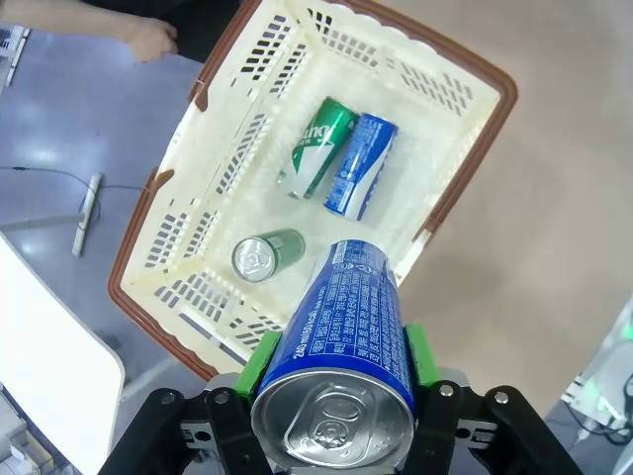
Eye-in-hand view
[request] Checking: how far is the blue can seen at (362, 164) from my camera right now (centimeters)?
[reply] 41.9 cm
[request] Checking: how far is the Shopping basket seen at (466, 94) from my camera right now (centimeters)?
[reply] 30.5 cm
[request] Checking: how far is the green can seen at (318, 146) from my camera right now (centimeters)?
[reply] 43.0 cm
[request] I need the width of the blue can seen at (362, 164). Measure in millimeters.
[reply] 47 mm
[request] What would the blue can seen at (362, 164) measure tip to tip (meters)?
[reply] 0.126 m
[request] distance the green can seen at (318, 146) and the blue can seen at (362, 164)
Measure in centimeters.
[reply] 5.8 cm
